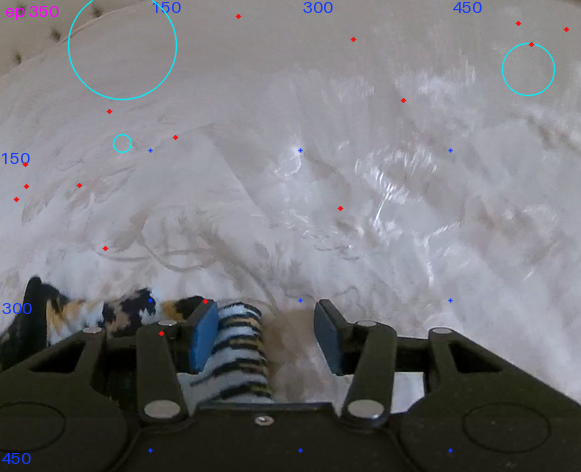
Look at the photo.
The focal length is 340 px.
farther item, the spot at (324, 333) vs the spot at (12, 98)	The spot at (12, 98)
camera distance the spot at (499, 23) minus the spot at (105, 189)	5 cm
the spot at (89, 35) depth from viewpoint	68 cm
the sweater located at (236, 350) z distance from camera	13 cm
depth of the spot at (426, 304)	14 cm
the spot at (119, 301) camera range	17 cm
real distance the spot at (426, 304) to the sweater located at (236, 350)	8 cm
